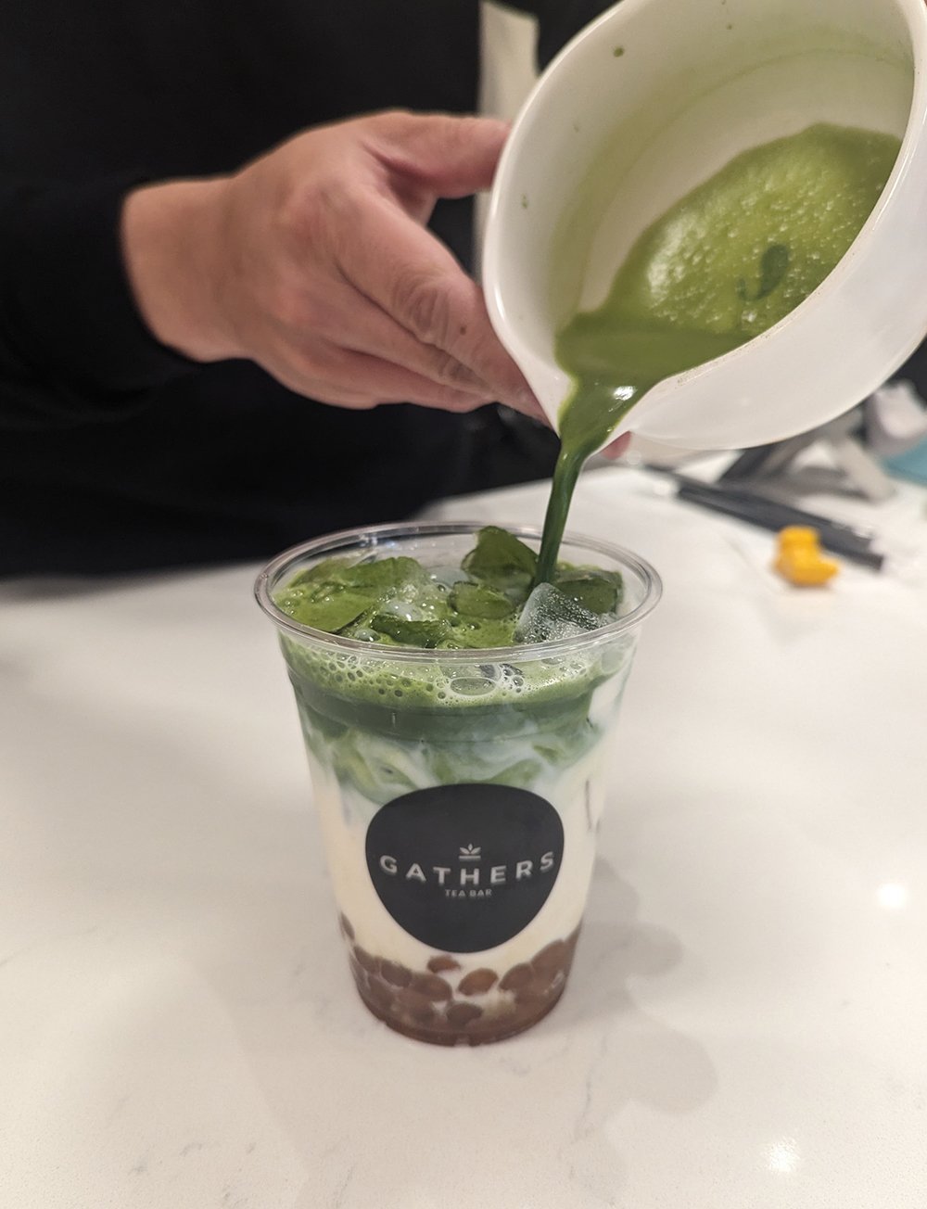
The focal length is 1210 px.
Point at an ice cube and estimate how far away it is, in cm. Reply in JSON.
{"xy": [552, 617], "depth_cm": 28.9}
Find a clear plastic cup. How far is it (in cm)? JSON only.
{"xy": [458, 792], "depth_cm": 28.1}
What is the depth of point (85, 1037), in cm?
30.4
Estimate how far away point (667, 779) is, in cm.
40.6
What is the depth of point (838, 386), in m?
0.289
